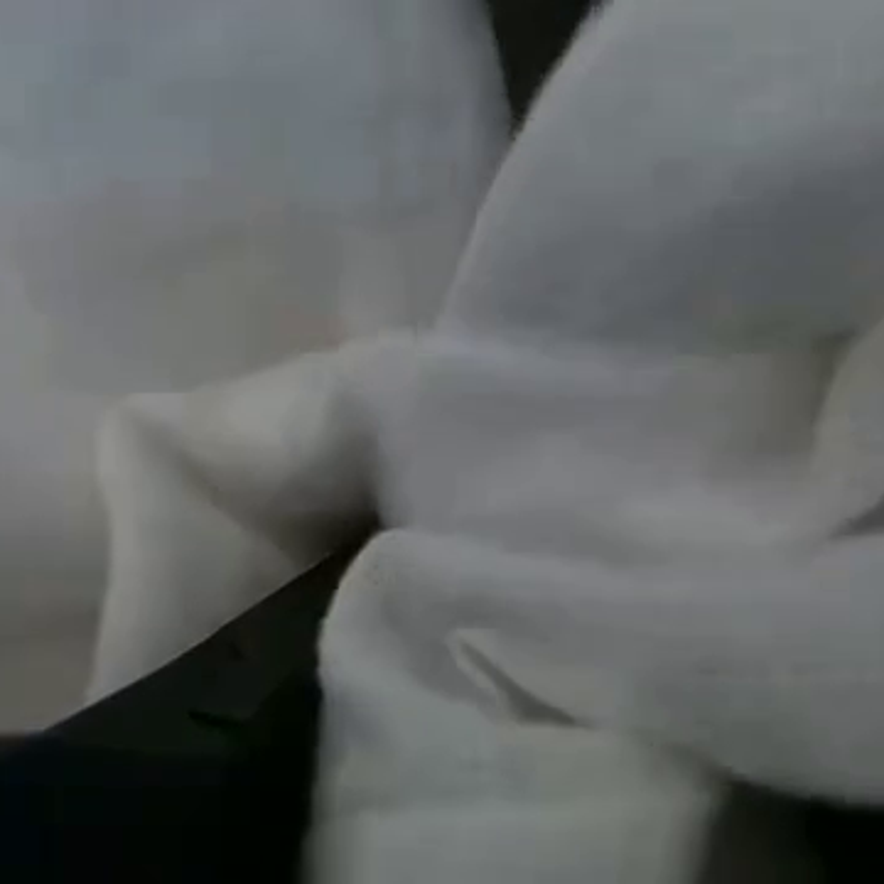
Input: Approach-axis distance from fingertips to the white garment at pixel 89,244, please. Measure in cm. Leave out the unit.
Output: 4.8
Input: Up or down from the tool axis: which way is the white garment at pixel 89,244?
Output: up
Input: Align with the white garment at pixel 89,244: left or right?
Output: left
